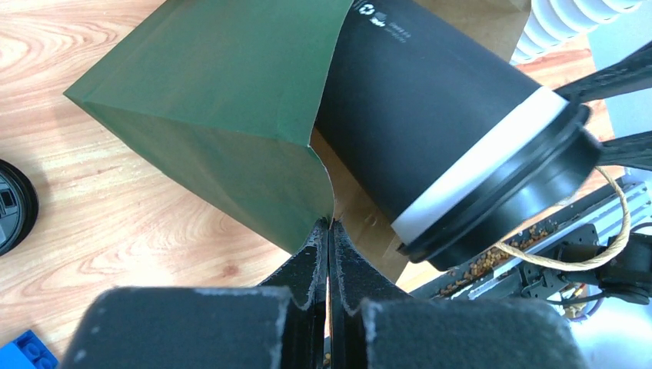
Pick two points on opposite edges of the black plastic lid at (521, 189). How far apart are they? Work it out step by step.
Real size: about 6.6 cm
Opposite edges: (434, 264), (589, 133)
Size in pixels = sqrt((589 - 434)^2 + (264 - 133)^2) = 203 px
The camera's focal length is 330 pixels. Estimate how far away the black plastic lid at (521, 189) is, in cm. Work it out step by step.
Depth = focal length * real size / size in pixels = 330 * 6.6 / 203 = 10.7 cm
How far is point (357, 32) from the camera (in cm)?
12.0
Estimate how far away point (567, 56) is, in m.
0.617
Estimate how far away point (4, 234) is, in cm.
25.9
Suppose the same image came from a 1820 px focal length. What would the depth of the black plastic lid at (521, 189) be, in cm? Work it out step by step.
Depth = focal length * real size / size in pixels = 1820 * 6.6 / 203 = 59.2 cm
